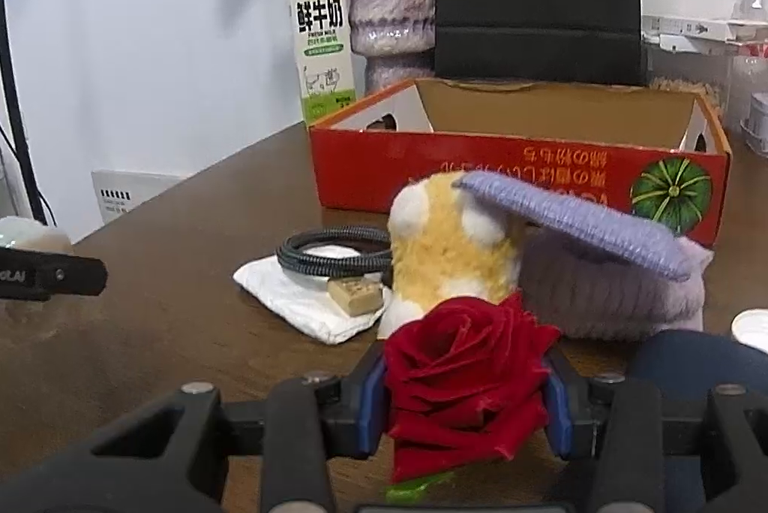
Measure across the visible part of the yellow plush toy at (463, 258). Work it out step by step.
Physical size ≈ 5.5 cm
Endpoints: (392, 252), (519, 264)
Size in pixels = √((519 - 392)² + (264 - 252)²) = 128 px
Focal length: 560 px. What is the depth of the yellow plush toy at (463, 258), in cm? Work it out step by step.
Depth = focal length · physical size / size in pixels = 560 · 5.5 / 128 = 24.1 cm
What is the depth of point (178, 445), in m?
0.069
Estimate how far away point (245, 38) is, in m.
0.907
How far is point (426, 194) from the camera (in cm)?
23.9
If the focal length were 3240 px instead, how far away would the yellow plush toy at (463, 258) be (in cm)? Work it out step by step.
Depth = focal length · physical size / size in pixels = 3240 · 5.5 / 128 = 139.2 cm
